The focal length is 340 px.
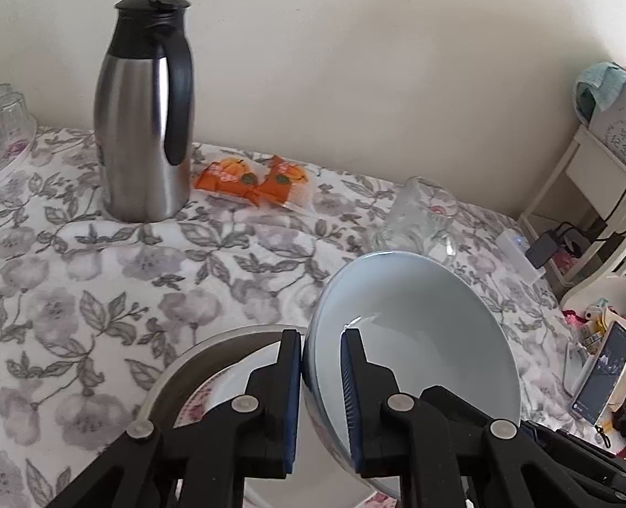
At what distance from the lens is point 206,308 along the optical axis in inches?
13.67

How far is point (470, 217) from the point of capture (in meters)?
0.622

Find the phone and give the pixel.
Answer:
(604, 373)

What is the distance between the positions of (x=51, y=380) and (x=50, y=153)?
0.400 meters

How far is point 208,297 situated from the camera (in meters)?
0.357

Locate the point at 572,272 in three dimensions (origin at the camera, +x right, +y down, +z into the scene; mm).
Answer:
(544, 39, 554)

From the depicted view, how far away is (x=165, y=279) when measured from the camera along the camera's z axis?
13.96 inches

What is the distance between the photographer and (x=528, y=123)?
56.4cm

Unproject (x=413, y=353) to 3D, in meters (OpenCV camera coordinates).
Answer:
(0.052, 0.052, 0.165)

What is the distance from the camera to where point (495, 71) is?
49.0cm

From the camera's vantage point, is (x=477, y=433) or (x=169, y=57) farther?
(x=169, y=57)

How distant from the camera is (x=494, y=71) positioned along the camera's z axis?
490mm

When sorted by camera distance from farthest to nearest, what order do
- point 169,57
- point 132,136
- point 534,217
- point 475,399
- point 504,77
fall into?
point 534,217
point 504,77
point 132,136
point 169,57
point 475,399

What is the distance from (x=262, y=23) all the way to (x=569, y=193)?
782 mm

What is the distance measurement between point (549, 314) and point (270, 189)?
20.84 inches

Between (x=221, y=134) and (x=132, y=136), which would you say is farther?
(x=221, y=134)

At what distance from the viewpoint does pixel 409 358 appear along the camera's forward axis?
16.3cm

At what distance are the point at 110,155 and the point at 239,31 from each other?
283 mm
